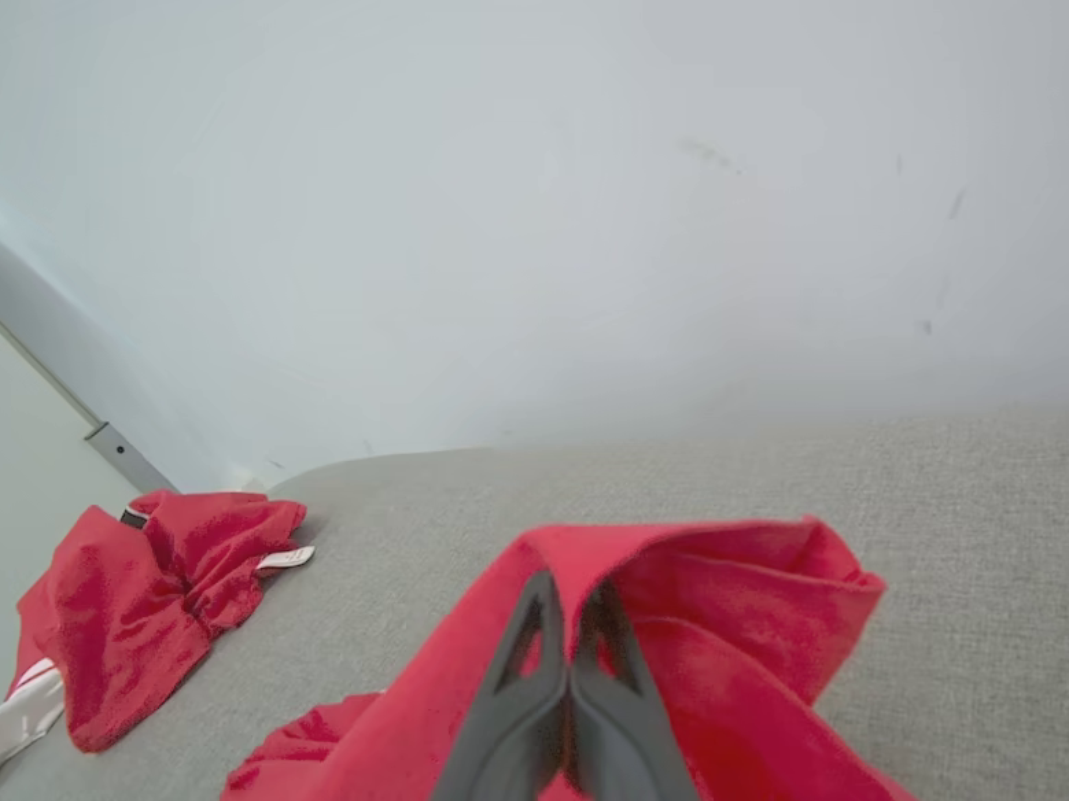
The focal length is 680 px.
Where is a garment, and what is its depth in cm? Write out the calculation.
Position in the image: (146, 587)
Edges: (71, 530), (211, 643)
Span in pixels = sqrt((211 - 71)^2 + (643 - 530)^2) = 180 px
True span: about 10.8 cm
Distance = focal length * true span / span in pixels = 680 * 10.8 / 180 = 40.8 cm
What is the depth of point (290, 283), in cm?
77.7
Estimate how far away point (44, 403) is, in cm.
89.5
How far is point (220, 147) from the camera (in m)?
0.68
